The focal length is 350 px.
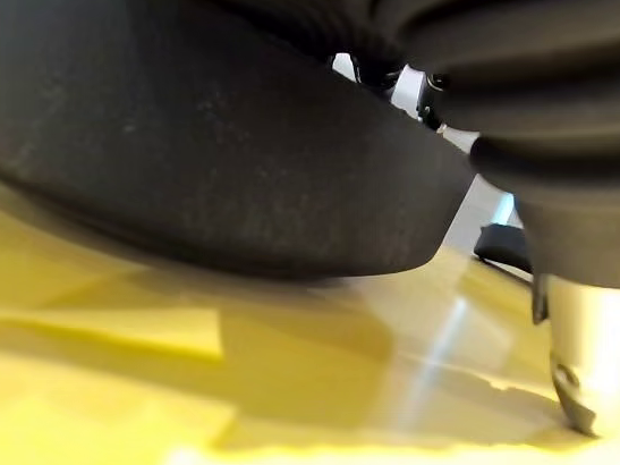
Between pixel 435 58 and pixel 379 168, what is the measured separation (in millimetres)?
51

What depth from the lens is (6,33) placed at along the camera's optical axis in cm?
8.1

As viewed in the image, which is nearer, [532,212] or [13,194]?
[532,212]

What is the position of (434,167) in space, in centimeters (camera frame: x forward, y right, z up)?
(11.5, 4.1, 2.1)

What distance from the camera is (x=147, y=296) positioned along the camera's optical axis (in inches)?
3.59

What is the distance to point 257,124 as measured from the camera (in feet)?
0.308

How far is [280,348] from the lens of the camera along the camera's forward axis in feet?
0.283

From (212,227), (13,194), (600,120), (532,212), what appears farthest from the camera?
(13,194)

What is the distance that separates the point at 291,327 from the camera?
0.098 meters

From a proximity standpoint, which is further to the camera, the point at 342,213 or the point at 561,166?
the point at 342,213

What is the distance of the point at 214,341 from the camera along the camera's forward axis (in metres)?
0.081

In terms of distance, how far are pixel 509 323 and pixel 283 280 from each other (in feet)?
0.415

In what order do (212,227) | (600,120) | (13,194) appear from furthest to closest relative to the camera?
(13,194) → (212,227) → (600,120)

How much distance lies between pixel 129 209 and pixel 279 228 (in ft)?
0.124

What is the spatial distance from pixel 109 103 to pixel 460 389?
0.379 ft

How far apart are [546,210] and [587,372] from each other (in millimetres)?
47

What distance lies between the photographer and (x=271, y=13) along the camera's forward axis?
0.254 feet

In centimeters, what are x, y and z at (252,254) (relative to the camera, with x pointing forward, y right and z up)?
(10.1, -1.6, -0.6)

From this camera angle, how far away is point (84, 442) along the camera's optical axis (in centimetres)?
5.0

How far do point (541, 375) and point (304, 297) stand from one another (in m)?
0.093

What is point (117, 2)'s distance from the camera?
76mm

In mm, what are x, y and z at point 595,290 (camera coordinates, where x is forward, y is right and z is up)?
(70, 60, -12)

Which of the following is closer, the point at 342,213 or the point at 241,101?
the point at 241,101
